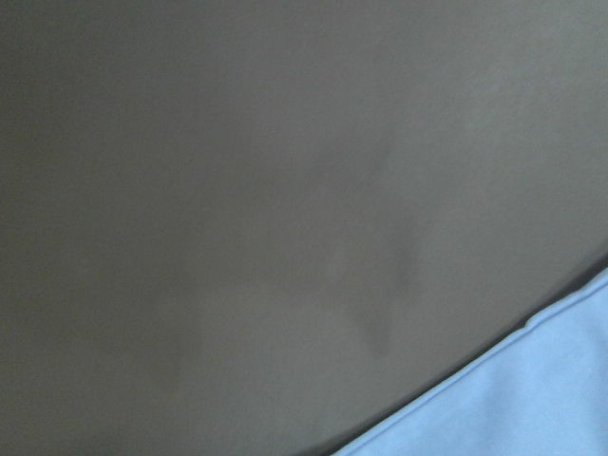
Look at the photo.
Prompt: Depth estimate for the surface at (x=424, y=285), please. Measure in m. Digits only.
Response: 0.196

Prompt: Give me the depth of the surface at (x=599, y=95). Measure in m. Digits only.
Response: 0.205

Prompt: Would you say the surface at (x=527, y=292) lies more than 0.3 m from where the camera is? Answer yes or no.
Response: no

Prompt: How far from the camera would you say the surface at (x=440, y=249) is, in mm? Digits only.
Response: 197

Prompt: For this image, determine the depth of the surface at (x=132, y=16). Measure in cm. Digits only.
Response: 17.2

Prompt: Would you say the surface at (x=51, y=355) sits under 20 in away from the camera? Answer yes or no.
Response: yes

